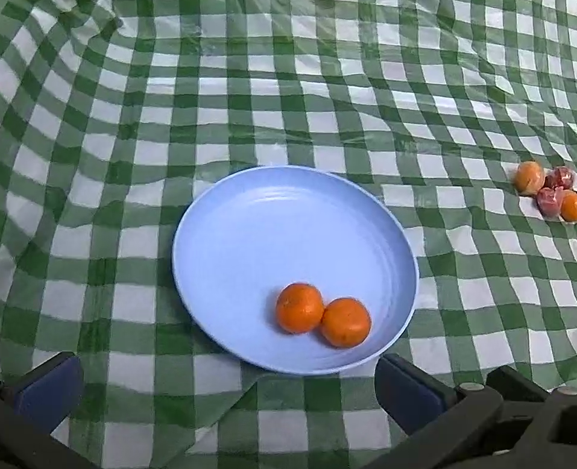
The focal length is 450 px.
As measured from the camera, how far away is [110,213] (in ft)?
1.232

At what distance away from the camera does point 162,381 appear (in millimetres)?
294

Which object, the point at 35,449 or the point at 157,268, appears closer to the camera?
the point at 35,449

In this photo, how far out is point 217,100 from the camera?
1.636 feet

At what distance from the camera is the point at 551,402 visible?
84mm

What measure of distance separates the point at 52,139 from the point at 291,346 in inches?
11.33

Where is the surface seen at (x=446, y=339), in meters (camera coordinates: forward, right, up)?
(0.355, 0.135, -0.087)

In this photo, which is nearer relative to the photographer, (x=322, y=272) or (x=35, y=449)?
(x=35, y=449)

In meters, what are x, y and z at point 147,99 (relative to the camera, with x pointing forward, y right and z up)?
(0.482, -0.159, 0.158)

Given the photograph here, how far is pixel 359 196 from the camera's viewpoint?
1.354ft

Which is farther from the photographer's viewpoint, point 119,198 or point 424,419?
point 119,198

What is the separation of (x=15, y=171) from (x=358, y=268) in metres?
0.302

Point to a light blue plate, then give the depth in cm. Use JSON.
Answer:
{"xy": [246, 232], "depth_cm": 38.4}

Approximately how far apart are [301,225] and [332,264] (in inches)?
1.84

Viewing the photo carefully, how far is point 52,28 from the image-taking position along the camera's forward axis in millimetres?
403

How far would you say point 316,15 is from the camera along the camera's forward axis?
562 mm

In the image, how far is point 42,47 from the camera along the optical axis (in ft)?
1.263

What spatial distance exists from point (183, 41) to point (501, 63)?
48.0 cm
